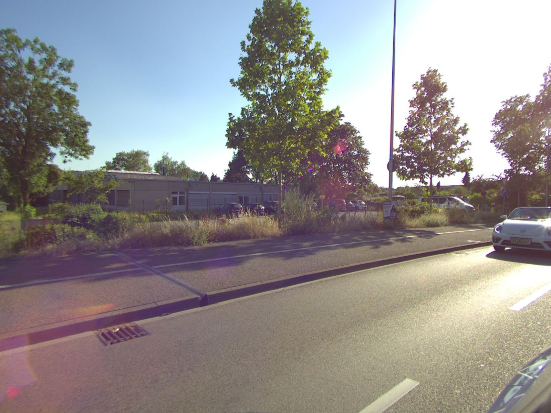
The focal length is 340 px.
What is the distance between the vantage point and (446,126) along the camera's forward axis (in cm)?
1976

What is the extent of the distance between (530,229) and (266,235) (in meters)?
7.89

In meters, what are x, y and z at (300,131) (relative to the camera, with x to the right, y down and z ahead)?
(0.83, -2.45, 11.64)

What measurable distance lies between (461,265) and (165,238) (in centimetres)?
738

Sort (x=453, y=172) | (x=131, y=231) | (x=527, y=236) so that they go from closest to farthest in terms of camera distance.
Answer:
(x=131, y=231) → (x=527, y=236) → (x=453, y=172)

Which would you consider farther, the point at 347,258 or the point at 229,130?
the point at 229,130

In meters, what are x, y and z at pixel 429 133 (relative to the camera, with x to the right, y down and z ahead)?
(9.05, -4.17, 20.70)

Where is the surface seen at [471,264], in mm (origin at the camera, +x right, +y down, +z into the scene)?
(4681, 1332, 8525)

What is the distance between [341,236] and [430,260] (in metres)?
3.40

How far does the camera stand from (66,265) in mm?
6176

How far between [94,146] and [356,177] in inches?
1509

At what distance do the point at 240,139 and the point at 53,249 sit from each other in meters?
7.10

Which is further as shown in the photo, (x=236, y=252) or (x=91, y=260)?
(x=236, y=252)

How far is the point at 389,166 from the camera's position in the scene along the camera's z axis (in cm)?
1697

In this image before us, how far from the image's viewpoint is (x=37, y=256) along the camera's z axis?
670cm

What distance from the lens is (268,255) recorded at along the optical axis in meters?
8.01

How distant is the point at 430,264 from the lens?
327 inches

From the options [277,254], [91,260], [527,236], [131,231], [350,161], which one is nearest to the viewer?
[91,260]

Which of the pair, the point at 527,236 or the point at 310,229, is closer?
the point at 527,236

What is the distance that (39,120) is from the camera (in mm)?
26750

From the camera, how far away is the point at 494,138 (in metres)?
47.5

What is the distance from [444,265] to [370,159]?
53.9 meters

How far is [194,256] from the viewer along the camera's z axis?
7.51 meters
